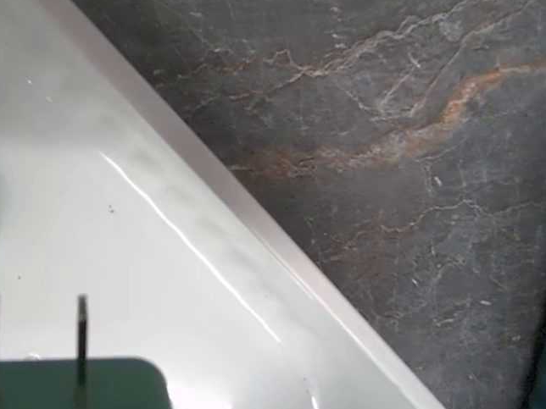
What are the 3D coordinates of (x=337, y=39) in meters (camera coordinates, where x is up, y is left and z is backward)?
(0.055, -0.020, -0.206)

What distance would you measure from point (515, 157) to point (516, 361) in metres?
0.08

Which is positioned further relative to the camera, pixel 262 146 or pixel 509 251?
pixel 509 251

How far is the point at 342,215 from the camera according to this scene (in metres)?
0.22

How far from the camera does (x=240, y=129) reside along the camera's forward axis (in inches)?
7.75

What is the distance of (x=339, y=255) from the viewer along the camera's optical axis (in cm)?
22.4

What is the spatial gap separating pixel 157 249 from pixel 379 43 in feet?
0.34

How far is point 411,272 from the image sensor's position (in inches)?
9.44

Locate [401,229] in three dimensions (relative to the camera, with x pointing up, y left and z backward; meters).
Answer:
(-0.008, -0.045, -0.234)

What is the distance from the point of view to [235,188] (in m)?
0.13

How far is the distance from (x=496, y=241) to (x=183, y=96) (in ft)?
0.47

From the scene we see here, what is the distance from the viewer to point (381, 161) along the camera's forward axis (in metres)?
0.22

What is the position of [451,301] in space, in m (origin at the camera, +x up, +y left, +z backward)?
(-0.035, -0.067, -0.251)

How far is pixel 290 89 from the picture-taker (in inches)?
7.96

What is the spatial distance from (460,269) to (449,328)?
0.075ft

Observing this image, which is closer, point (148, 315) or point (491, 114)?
point (148, 315)

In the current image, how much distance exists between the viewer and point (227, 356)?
8.30 inches

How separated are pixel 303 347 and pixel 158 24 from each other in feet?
0.39

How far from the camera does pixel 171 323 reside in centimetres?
19.8

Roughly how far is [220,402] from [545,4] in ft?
0.61
